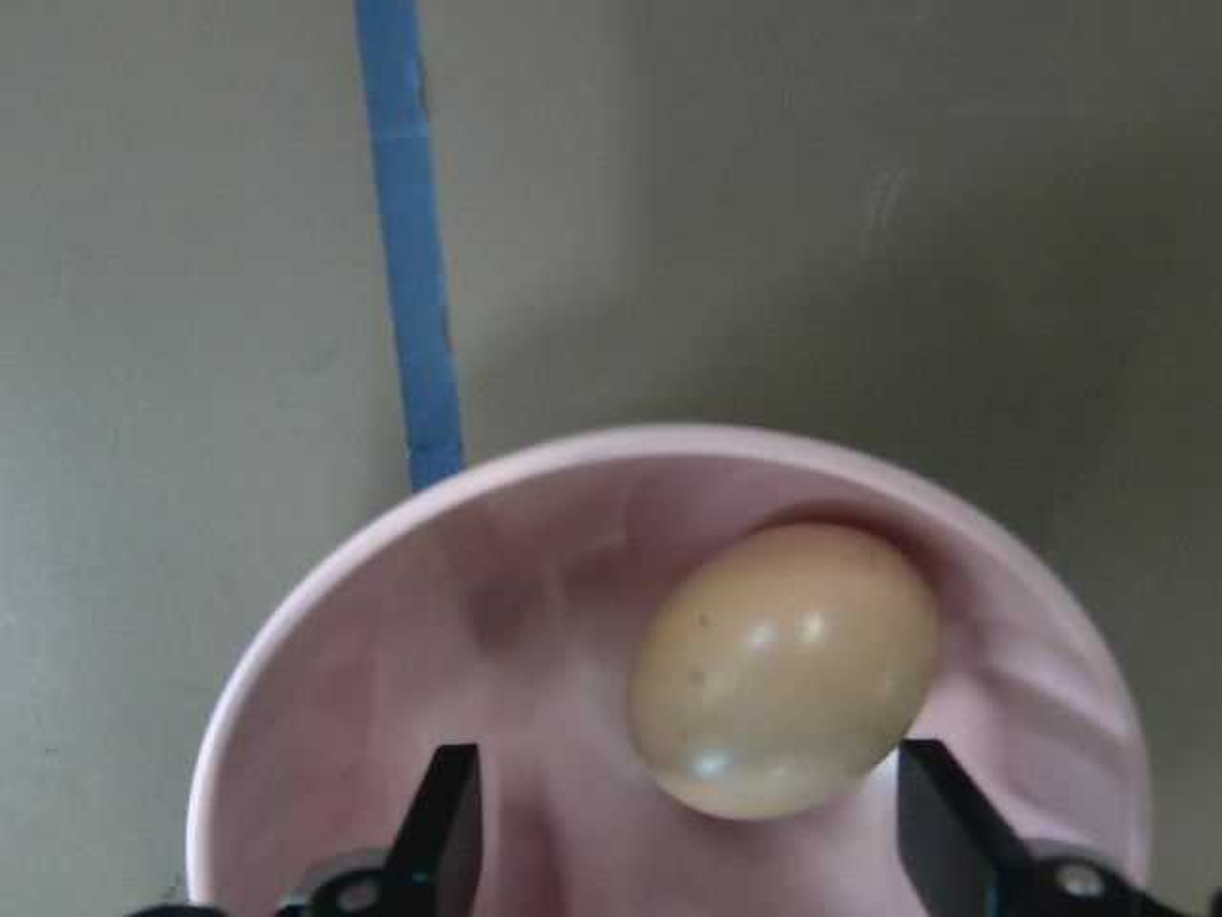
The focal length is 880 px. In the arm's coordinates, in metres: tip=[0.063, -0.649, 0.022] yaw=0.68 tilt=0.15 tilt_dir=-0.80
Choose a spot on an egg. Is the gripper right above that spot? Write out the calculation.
Egg: at (783, 673)
Going straight down, the gripper lands at: (684, 778)
Offset right in the picture ≈ 0.014 m
Offset up in the picture ≈ 0.030 m
Picture right, in the arm's axes = (cos(yaw), sin(yaw)) = (cos(0.68), sin(0.68)) = (0.778, 0.629)
Picture up, in the arm's axes = (-sin(yaw), cos(yaw)) = (-0.629, 0.778)
Move = offset right × picture right + offset up × picture up = 0.014 × (0.778, 0.629) + 0.030 × (-0.629, 0.778) = (-0.008, 0.032) m
Target = tip + move = (0.063, -0.649) + (-0.008, 0.032) = (0.055, -0.617) m
Length of the move = √((-0.008)² + 0.032²) = 0.033 m
Lined up (within 0.02 m)? 0.033 ≥ 0.02, so no
